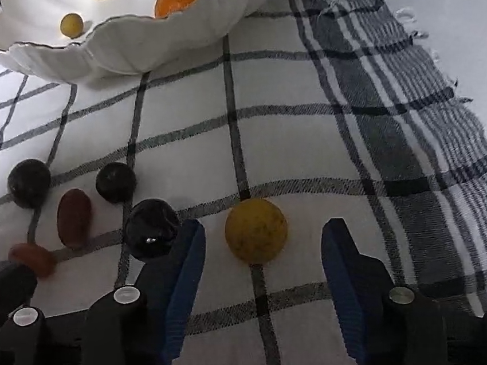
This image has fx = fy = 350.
Q: is the white scalloped bowl at (144, 48) left or right of the yellow fruit at (256, 232) in this picture?
A: left
Q: Is the yellow fruit at (256, 232) narrow enough to fit in a gripper that opens to 0.016 m? True or false?
A: false
Q: Which vertical direction in the image is the white scalloped bowl at (144, 48) from the yellow fruit at (256, 232)? Answer up or down.
A: up
